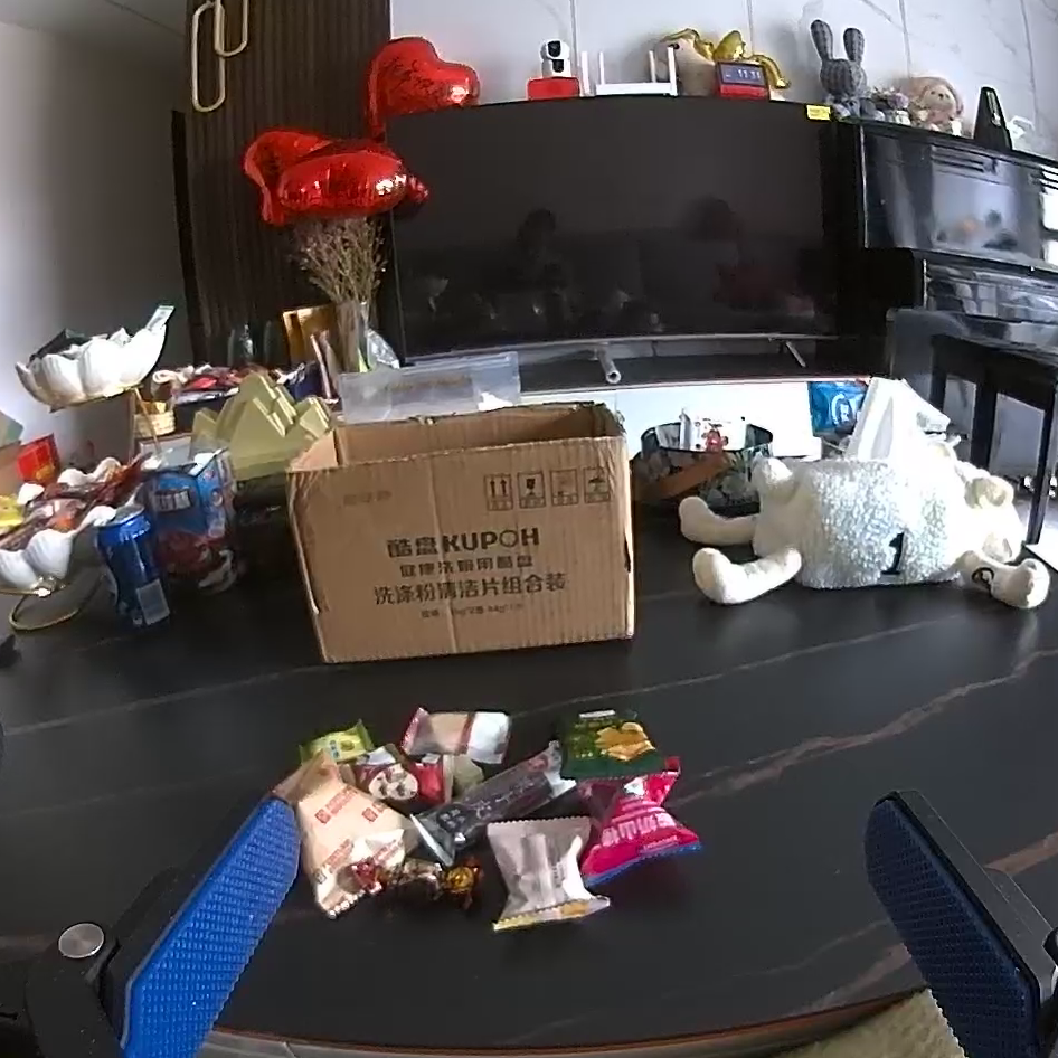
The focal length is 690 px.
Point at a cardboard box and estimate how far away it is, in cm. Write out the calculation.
Location: (478, 535)
Opposite edges: (298, 548), (630, 516)
Span in the image = √((630 - 298)² + (548 - 516)²) = 334 px
Real span ≈ 23.0 cm
Depth = focal length · real span / span in the image = 690 · 23.0 / 334 = 47.5 cm
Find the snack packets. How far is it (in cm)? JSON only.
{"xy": [483, 814], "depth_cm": 33.8}
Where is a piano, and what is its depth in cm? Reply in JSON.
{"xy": [1020, 233], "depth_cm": 156.2}
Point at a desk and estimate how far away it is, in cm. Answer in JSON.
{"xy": [964, 714], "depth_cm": 39.6}
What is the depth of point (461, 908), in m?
0.30
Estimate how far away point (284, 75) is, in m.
1.45
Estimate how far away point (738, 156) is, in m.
1.58
